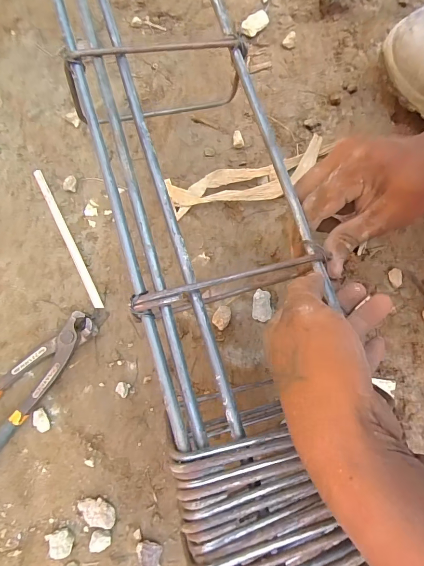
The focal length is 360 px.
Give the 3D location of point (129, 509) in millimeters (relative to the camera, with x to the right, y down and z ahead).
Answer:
(-75, 206, 329)

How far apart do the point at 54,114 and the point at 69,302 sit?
0.232m

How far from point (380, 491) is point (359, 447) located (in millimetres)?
17

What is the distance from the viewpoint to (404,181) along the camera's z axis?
0.238m

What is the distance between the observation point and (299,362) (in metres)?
0.173

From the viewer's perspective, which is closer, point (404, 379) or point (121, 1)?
point (404, 379)

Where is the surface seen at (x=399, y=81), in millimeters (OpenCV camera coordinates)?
(199, -215, 385)

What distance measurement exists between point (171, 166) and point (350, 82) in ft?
0.786

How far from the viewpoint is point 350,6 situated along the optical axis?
458mm

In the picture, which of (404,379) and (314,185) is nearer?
(314,185)

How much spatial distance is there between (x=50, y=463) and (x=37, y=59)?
18.22 inches

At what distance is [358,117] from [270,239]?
182mm

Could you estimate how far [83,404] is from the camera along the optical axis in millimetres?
349

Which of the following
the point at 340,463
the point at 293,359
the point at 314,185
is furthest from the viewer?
the point at 314,185

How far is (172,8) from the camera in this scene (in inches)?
17.47

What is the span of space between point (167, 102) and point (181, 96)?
19mm

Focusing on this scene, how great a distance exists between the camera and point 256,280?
1.220 feet

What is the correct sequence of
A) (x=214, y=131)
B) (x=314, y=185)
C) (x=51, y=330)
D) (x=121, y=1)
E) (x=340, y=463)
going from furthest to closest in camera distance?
(x=121, y=1), (x=214, y=131), (x=51, y=330), (x=314, y=185), (x=340, y=463)

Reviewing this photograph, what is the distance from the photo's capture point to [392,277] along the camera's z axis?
37.6cm

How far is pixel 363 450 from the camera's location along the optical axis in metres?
0.149

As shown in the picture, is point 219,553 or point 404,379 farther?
point 404,379

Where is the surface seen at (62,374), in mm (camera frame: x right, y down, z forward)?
(-146, 90, 355)

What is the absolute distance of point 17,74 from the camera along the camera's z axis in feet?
1.451
